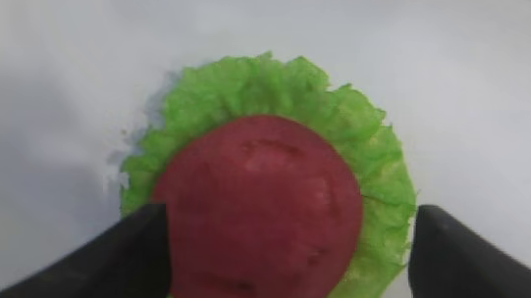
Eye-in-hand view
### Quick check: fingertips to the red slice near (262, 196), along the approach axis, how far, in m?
About 0.051 metres.

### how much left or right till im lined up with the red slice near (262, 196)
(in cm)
Left 1.1 centimetres.

